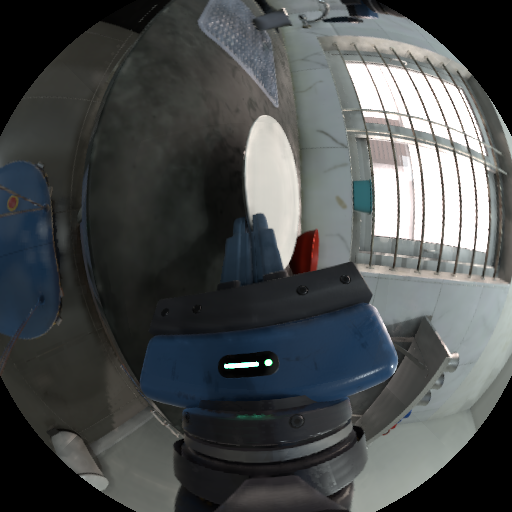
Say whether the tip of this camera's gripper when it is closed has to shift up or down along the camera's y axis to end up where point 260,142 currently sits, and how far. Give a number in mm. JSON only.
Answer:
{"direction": "up", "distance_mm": 100}

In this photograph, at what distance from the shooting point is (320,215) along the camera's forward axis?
0.54 metres

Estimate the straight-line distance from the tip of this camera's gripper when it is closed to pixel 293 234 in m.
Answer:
0.14

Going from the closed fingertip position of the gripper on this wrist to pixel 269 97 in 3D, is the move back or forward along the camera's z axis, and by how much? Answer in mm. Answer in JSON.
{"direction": "forward", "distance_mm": 109}

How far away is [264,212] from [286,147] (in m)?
0.13

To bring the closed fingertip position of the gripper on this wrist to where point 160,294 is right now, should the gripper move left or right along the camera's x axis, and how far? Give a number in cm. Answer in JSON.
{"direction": "left", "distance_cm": 7.7}

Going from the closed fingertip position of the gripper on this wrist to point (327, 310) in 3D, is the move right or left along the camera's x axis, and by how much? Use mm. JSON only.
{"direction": "right", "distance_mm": 28}

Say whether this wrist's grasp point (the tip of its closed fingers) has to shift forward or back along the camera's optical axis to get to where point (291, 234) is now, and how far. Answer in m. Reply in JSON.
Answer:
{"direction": "forward", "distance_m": 0.121}

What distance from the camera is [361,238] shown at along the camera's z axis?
0.62m

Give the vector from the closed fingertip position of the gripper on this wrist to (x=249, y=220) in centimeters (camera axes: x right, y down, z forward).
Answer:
(-0.2, -0.2, -2.5)

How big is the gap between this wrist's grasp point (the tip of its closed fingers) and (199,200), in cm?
6.1

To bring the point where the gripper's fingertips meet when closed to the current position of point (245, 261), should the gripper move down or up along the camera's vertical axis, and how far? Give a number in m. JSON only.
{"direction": "down", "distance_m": 0.028}

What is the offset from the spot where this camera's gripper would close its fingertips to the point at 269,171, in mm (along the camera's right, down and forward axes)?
(20, -80, 41)

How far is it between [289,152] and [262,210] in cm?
13.4

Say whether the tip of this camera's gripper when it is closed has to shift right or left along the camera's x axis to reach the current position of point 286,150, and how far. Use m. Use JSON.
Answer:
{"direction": "right", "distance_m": 0.050}

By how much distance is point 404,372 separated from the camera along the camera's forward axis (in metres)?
0.39

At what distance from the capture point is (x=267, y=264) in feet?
0.29

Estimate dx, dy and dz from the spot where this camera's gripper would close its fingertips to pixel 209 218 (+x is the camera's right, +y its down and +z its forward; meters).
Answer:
(-0.046, -0.015, 0.021)

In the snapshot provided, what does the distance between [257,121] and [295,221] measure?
0.607 feet

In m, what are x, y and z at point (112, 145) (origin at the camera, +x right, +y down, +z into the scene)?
(-0.097, -0.075, 0.068)
